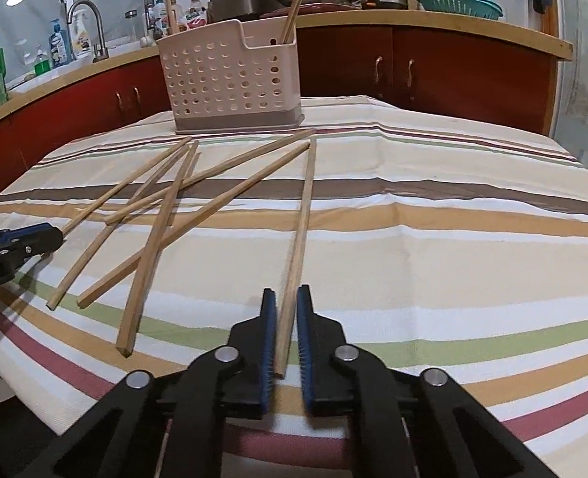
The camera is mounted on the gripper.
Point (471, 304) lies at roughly 5 inches from the camera.
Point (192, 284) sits 6 inches from the camera.
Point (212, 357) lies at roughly 3 inches from the camera.
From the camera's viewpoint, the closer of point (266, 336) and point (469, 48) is point (266, 336).
